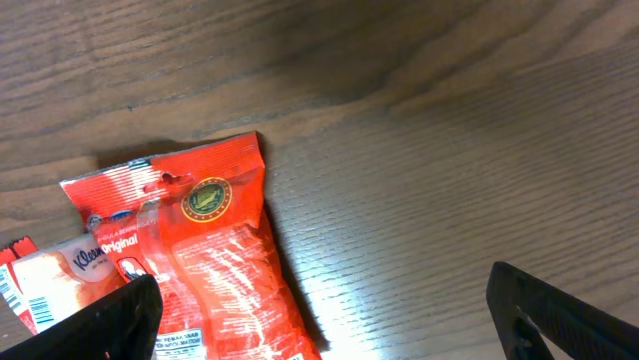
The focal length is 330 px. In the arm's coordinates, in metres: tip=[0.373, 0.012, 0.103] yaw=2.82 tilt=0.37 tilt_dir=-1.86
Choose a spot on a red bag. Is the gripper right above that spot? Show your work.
Red bag: pixel (172, 210)
Going straight down, the gripper lands at: (319, 223)
Offset right in the picture ≈ -0.082 m
Offset up in the picture ≈ 0.013 m
Picture right, in the arm's axes = (cos(yaw), sin(yaw)) = (cos(2.82), sin(2.82)) = (-0.949, 0.316)
Picture up, in the arm's axes = (-sin(yaw), cos(yaw)) = (-0.316, -0.949)
Move = offset right * picture right + offset up * picture up = -0.082 * (-0.949, 0.316) + 0.013 * (-0.316, -0.949) = (0.074, -0.038) m
New position = tip + move = (0.373, 0.012) + (0.074, -0.038) = (0.447, -0.026) m
Distance to move = sqrt(0.074^2 + (-0.038)^2) = 0.083 m
Lined up (within 0.02 m)? 0.083 >= 0.02, so no
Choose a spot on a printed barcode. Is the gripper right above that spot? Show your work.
Printed barcode: pixel (43, 316)
Going straight down, the gripper lands at: (319, 223)
Offset right in the picture ≈ -0.138 m
Offset up in the picture ≈ -0.038 m
Picture right, in the arm's axes = (cos(yaw), sin(yaw)) = (cos(2.82), sin(2.82)) = (-0.949, 0.316)
Picture up, in the arm's axes = (-sin(yaw), cos(yaw)) = (-0.316, -0.949)
Move = offset right * picture right + offset up * picture up = -0.138 * (-0.949, 0.316) + (-0.038) * (-0.316, -0.949) = (0.143, -0.008) m
New position = tip + move = (0.373, 0.012) + (0.143, -0.008) = (0.516, 0.004) m
Distance to move = sqrt(0.143^2 + (-0.008)^2) = 0.143 m
Lined up (within 0.02 m)? 0.143 >= 0.02, so no
